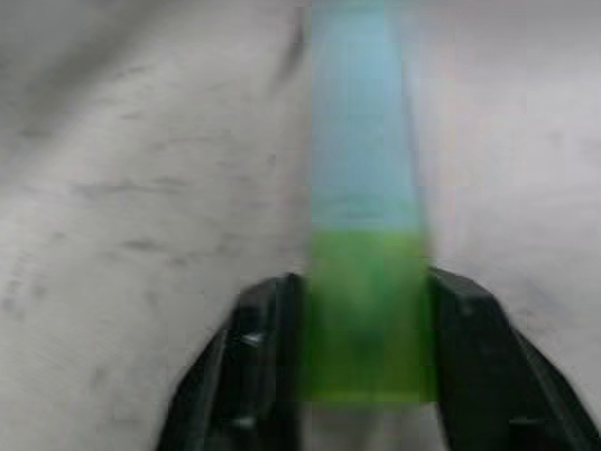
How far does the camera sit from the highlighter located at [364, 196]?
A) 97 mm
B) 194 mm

A) 97 mm

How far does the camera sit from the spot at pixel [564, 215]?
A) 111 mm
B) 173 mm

A) 111 mm

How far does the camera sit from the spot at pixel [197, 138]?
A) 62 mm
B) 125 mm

B) 125 mm

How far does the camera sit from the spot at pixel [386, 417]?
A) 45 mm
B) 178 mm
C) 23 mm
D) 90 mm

D) 90 mm

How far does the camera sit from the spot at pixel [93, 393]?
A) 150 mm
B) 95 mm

B) 95 mm

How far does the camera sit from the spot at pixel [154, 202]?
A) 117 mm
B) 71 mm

A) 117 mm

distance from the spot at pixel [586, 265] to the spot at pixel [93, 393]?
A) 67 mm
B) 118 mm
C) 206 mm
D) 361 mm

B) 118 mm

